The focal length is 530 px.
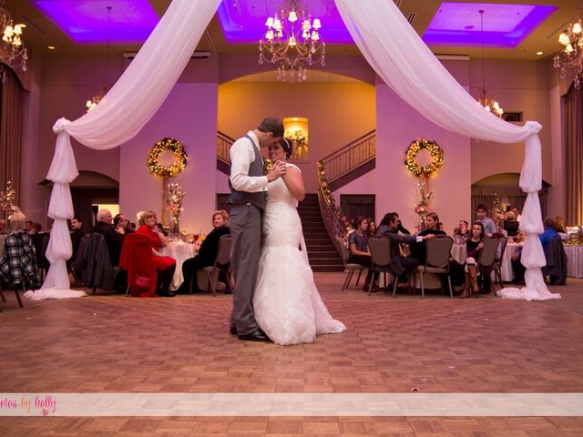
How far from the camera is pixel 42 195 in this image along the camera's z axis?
14634mm

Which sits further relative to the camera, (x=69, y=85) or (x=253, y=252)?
(x=69, y=85)

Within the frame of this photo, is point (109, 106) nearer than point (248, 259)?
No

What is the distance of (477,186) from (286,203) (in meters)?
12.7

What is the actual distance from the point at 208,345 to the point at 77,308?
2.60 meters

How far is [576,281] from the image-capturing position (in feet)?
32.9

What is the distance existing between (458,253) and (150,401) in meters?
6.22

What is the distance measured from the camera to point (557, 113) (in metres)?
14.4

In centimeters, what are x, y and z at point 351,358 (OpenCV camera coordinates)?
(38, 90, 339)

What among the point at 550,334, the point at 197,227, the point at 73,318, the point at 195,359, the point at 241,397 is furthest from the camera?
the point at 197,227

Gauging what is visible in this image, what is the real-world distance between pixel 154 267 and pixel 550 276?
693 centimetres

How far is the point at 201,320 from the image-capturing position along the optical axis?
16.6 feet

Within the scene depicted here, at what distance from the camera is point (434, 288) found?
767 cm

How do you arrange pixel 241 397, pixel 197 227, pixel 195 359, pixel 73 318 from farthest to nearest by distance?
pixel 197 227 → pixel 73 318 → pixel 195 359 → pixel 241 397

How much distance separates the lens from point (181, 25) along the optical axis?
5.17m

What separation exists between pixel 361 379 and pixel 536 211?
4585mm

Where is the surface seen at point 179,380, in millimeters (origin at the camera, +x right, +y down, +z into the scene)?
(-602, 873, 2854)

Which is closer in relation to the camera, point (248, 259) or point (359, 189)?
point (248, 259)

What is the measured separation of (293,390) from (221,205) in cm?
1232

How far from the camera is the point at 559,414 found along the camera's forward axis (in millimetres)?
2271

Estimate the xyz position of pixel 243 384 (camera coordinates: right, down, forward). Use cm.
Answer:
(-25, 87, 276)

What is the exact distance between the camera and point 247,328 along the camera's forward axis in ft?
13.0

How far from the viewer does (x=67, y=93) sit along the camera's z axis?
14.5 m
